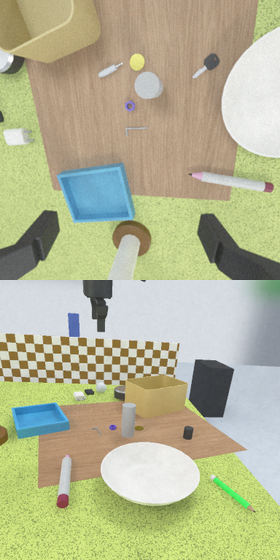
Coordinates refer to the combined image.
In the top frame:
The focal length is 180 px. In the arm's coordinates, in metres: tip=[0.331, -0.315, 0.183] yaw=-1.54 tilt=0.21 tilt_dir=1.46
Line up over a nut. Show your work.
Nut: at (126, 105)
Going straight down, the gripper lands at: (161, 132)
Offset right in the image: about -0.065 m
Offset up in the image: about 0.045 m
Image right, in the arm's axes = (cos(yaw), sin(yaw)) = (cos(-1.54), sin(-1.54)) = (0.031, -1.000)
Image up, in the arm's axes = (-sin(yaw), cos(yaw)) = (1.000, 0.031)
Move = offset right * image right + offset up * image up = -0.065 * (0.031, -1.000) + 0.045 * (1.000, 0.031) = (0.043, 0.066) m
Target = tip + move = (0.331, -0.315) + (0.043, 0.066) = (0.374, -0.249) m
Distance to move = sqrt(0.043^2 + 0.066^2) = 0.079 m
Lined up already (within 0.02 m)? 0.079 >= 0.02, so no
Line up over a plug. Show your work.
Plug: at (109, 70)
Going straight down, the gripper lands at: (161, 132)
Offset right in the image: about -0.095 m
Offset up in the image: about 0.102 m
Image right, in the arm's axes = (cos(yaw), sin(yaw)) = (cos(-1.54), sin(-1.54)) = (0.031, -1.000)
Image up, in the arm's axes = (-sin(yaw), cos(yaw)) = (1.000, 0.031)
Move = offset right * image right + offset up * image up = -0.095 * (0.031, -1.000) + 0.102 * (1.000, 0.031) = (0.099, 0.098) m
Target = tip + move = (0.331, -0.315) + (0.099, 0.098) = (0.430, -0.217) m
Distance to move = sqrt(0.099^2 + 0.098^2) = 0.139 m
Lined up already (within 0.02 m)? 0.139 >= 0.02, so no
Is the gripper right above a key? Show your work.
Key: at (209, 64)
Going straight down, the gripper lands at: (161, 132)
Offset right in the image: about 0.065 m
Offset up in the image: about 0.111 m
Image right, in the arm's axes = (cos(yaw), sin(yaw)) = (cos(-1.54), sin(-1.54)) = (0.031, -1.000)
Image up, in the arm's axes = (-sin(yaw), cos(yaw)) = (1.000, 0.031)
Move = offset right * image right + offset up * image up = 0.065 * (0.031, -1.000) + 0.111 * (1.000, 0.031) = (0.113, -0.062) m
Target = tip + move = (0.331, -0.315) + (0.113, -0.062) = (0.444, -0.377) m
Distance to move = sqrt(0.113^2 + (-0.062)^2) = 0.129 m
Lined up (within 0.02 m)? 0.129 >= 0.02, so no
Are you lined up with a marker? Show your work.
Marker: at (234, 182)
Going straight down, the gripper lands at: (161, 132)
Offset right in the image: about 0.136 m
Offset up in the image: about -0.076 m
Image right, in the arm's axes = (cos(yaw), sin(yaw)) = (cos(-1.54), sin(-1.54)) = (0.031, -1.000)
Image up, in the arm's axes = (-sin(yaw), cos(yaw)) = (1.000, 0.031)
Move = offset right * image right + offset up * image up = 0.136 * (0.031, -1.000) + (-0.076) * (1.000, 0.031) = (-0.072, -0.138) m
Target = tip + move = (0.331, -0.315) + (-0.072, -0.138) = (0.259, -0.453) m
Distance to move = sqrt((-0.072)^2 + (-0.138)^2) = 0.156 m
Lined up (within 0.02 m)? 0.156 >= 0.02, so no
